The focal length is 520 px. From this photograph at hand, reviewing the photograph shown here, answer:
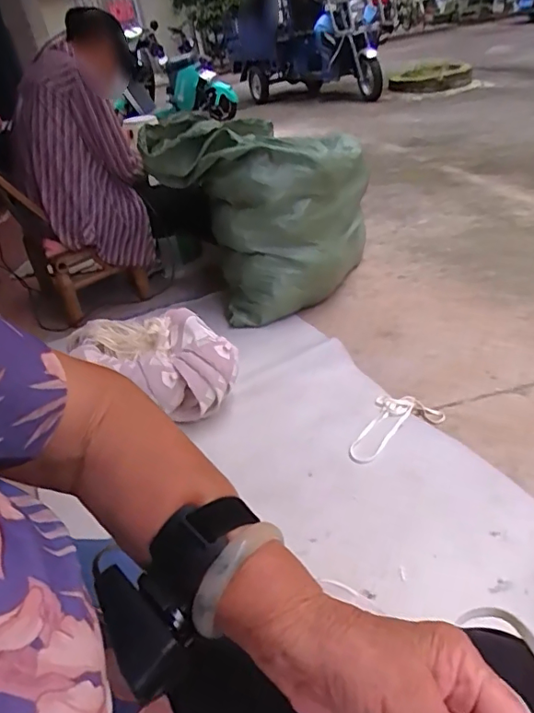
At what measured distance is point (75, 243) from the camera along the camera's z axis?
1516mm

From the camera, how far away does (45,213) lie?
1.48m

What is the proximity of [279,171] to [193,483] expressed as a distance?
45.22 inches

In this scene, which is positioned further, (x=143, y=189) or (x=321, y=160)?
(x=143, y=189)

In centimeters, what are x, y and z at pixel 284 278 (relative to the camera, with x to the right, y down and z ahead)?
(4.9, -21.4, 144.3)

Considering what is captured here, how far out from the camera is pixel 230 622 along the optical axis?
26.4cm

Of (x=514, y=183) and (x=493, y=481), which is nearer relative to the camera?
(x=493, y=481)

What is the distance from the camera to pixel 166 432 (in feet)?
1.07

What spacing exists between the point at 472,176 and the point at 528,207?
1.749ft

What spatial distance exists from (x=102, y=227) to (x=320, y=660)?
151.2cm

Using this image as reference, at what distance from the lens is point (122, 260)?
1.62m

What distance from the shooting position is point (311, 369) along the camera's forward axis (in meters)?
1.32

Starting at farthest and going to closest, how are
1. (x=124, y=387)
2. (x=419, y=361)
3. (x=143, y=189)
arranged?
(x=143, y=189), (x=419, y=361), (x=124, y=387)

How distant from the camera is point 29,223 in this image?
1510 mm

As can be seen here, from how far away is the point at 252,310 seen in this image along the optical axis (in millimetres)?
1525

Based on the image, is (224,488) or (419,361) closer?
(224,488)

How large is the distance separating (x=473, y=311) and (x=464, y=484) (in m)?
0.68

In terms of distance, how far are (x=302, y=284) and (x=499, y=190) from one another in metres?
1.48

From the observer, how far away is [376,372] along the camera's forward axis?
133.5cm

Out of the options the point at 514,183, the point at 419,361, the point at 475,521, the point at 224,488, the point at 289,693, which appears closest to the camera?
the point at 289,693

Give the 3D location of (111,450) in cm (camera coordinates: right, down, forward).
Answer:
(-9.2, 5.5, 31.1)

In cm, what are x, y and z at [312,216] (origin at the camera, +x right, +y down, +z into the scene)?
(13.2, -40.5, 152.3)

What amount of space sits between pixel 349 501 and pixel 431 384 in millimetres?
405
